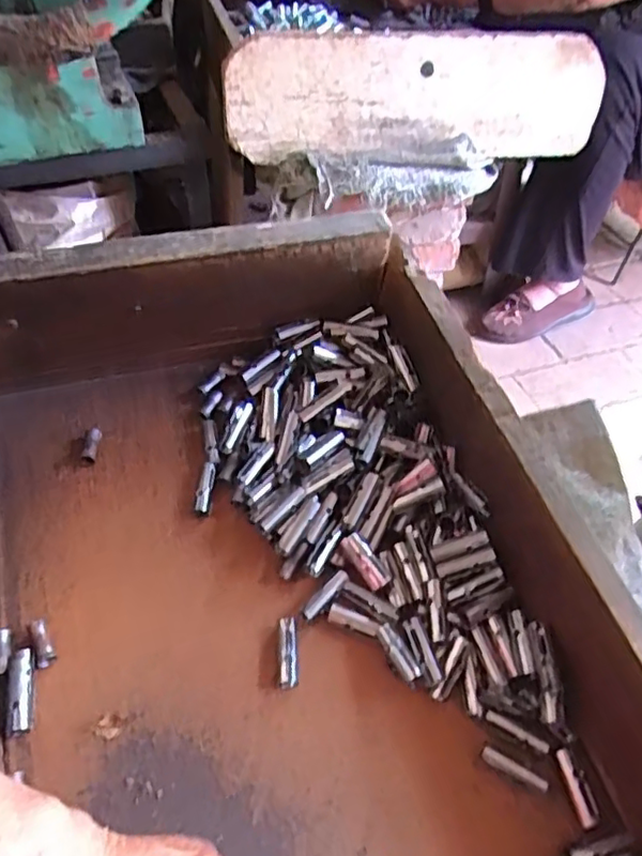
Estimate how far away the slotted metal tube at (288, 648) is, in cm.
37.6
